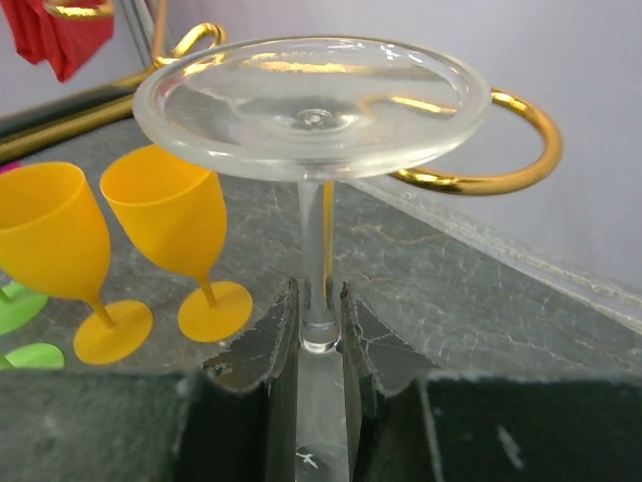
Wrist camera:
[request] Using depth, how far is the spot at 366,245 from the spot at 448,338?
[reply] 14.2 cm.
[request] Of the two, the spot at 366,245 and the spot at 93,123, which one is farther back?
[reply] The spot at 366,245.
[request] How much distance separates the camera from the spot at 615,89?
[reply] 29.6 cm.
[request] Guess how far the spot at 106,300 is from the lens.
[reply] 44.6 cm.
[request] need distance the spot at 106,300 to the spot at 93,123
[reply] 36.3 cm.
